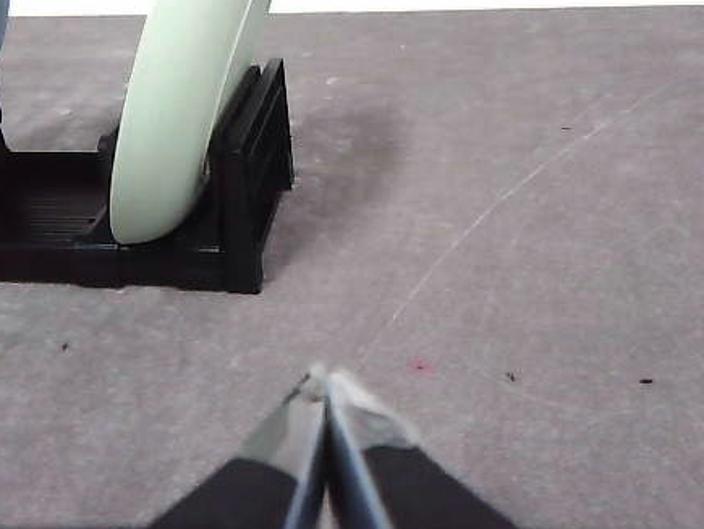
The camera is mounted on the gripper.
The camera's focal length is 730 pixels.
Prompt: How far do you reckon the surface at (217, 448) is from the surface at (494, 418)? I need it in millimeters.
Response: 106 millimeters

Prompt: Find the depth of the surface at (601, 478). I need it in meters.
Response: 0.261 meters

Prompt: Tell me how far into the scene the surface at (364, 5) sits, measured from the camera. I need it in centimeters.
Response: 74.3 centimeters

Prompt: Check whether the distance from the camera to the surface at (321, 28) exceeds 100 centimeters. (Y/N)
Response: N

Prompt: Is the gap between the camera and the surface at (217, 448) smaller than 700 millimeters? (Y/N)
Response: Y

